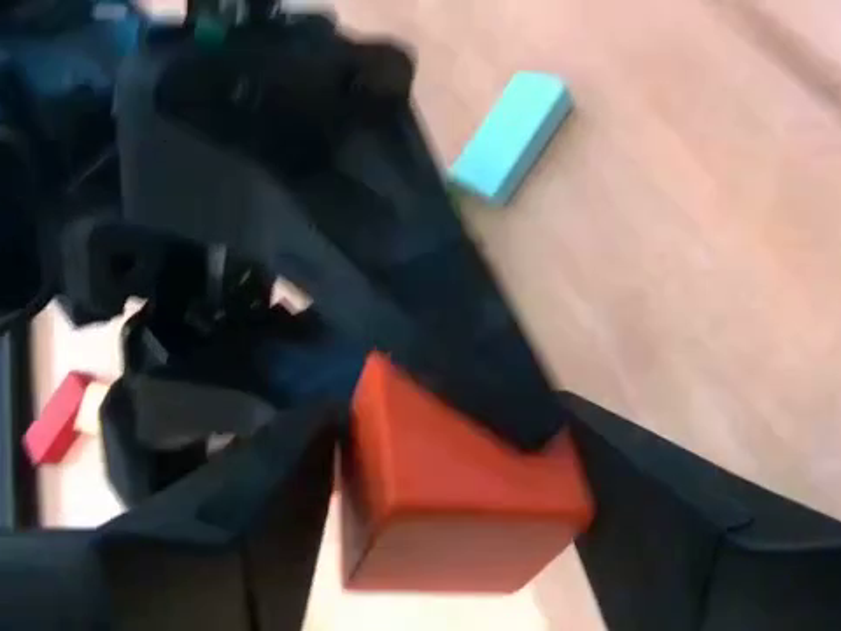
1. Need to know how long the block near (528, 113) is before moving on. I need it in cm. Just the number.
6.5
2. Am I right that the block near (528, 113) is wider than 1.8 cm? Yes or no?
yes
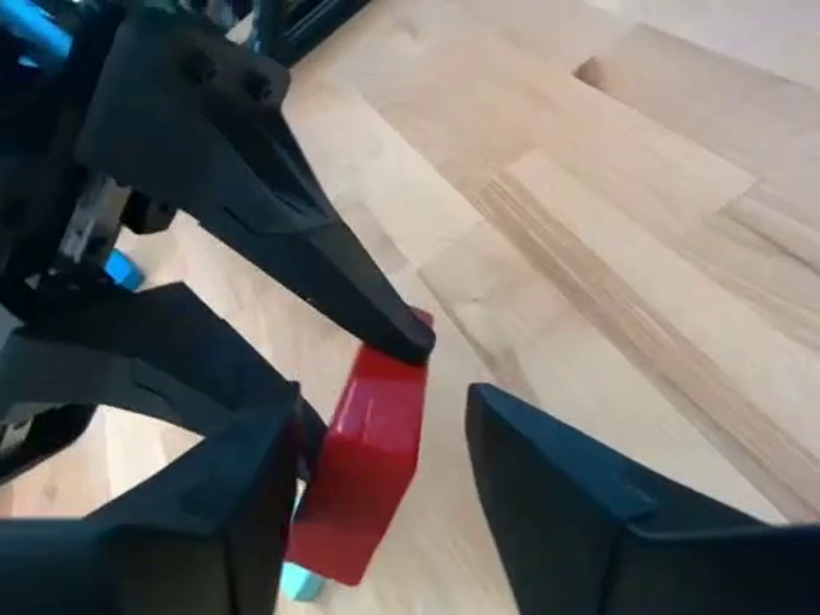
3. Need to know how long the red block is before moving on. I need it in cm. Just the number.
4.2
